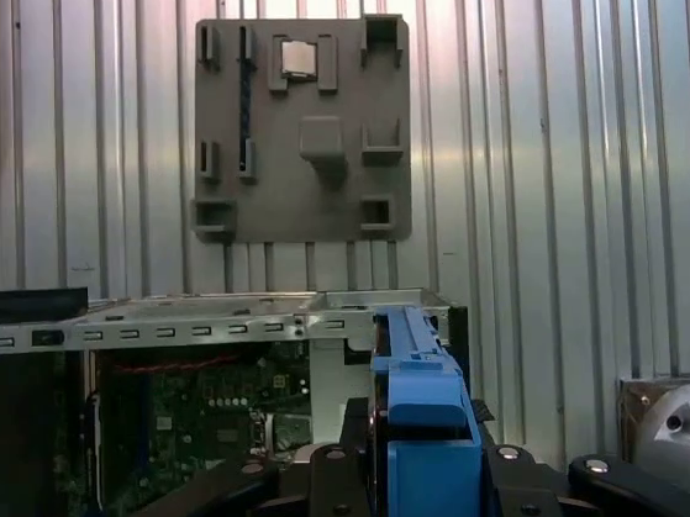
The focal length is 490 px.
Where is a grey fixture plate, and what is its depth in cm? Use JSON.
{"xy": [330, 174], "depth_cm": 46.9}
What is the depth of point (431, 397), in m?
0.12
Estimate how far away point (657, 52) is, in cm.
50.0
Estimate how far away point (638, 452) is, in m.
0.46
